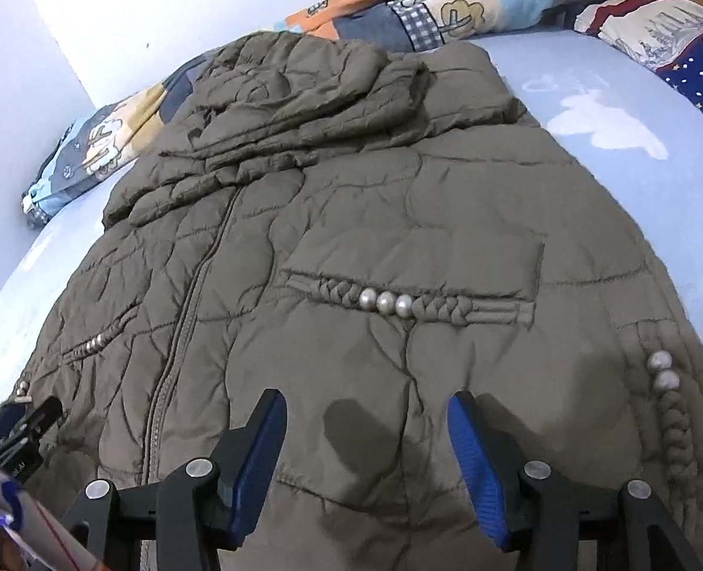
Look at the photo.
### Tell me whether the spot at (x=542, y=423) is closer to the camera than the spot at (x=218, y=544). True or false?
False.

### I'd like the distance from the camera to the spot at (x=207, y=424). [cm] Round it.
It's 16 centimetres away.

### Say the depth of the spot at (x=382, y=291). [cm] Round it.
About 18 centimetres.

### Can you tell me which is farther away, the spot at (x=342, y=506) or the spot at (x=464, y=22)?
The spot at (x=464, y=22) sits farther back.

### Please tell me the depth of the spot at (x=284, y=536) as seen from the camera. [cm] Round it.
I'd say 12 centimetres.

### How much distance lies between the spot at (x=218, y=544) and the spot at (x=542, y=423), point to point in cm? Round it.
Just about 11 centimetres.

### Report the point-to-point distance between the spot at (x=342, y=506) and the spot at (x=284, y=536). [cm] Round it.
~3 centimetres

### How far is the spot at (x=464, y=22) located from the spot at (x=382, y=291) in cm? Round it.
Estimated: 61 centimetres.

